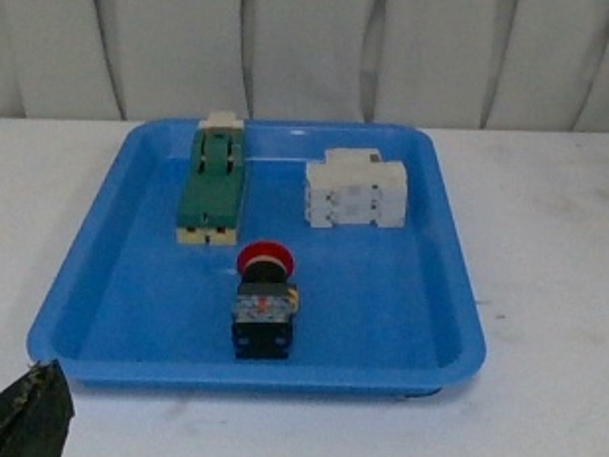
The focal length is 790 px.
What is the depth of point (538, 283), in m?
0.567
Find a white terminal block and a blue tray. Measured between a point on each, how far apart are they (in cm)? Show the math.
White terminal block: pixel (354, 186), depth ≈ 59.9 cm
Blue tray: pixel (135, 313), depth ≈ 52.5 cm
Gap across the image ≈ 17.3 cm
Depth gap = 59.9 − 52.5 = 7.4 cm
Distance = √(gap across the image² + depth gap²) = √(17.3² + 7.4²) = 18.8 cm
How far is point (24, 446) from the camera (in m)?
0.087
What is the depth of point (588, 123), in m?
0.761
